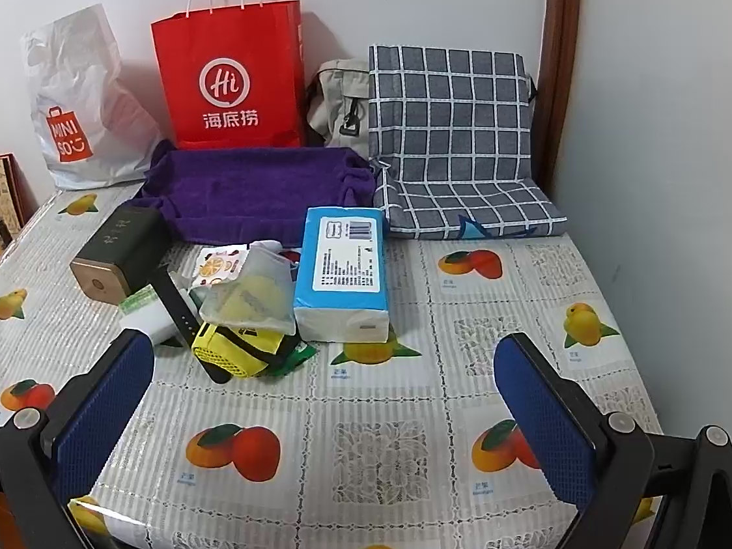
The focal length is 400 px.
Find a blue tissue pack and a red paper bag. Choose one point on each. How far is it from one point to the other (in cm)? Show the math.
Blue tissue pack: at (340, 285), depth: about 38.0 cm
Red paper bag: at (231, 64), depth: about 59.2 cm
Difference in the image plane: about 34.8 cm
Depth difference = 59.2 - 38.0 = 21.2 cm
Distance = sqrt(difference in the image plane^2 + depth difference^2) = sqrt(34.8^2 + 21.2^2) = 40.7 cm
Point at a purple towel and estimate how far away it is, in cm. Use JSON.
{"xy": [217, 197], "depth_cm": 61.1}
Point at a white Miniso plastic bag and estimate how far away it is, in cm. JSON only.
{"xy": [97, 138], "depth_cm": 57.7}
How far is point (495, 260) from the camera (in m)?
0.47
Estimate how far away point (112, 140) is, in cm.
59.4
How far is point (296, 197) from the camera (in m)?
0.60
